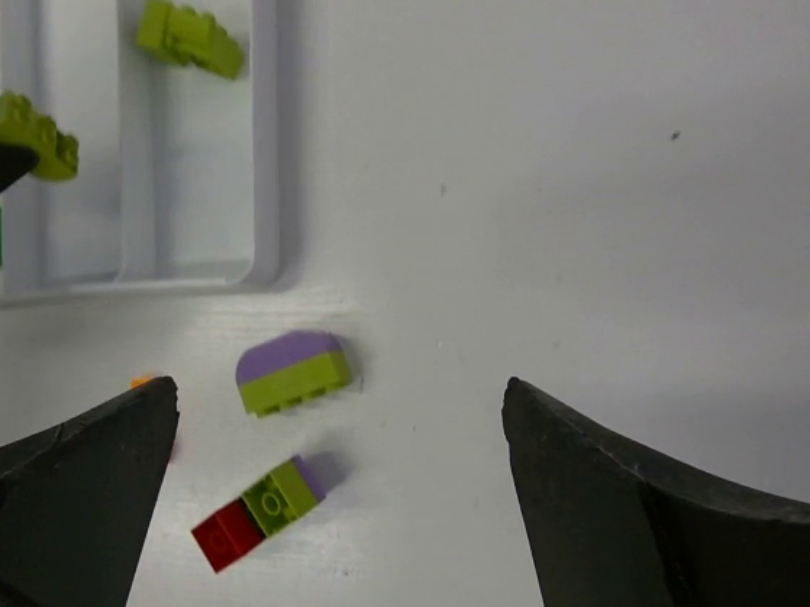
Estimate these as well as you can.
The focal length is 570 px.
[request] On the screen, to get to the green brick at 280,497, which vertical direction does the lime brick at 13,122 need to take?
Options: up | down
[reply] down
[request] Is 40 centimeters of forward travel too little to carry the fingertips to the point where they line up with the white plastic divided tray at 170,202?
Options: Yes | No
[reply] No
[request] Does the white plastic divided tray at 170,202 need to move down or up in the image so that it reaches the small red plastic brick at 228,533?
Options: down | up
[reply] down
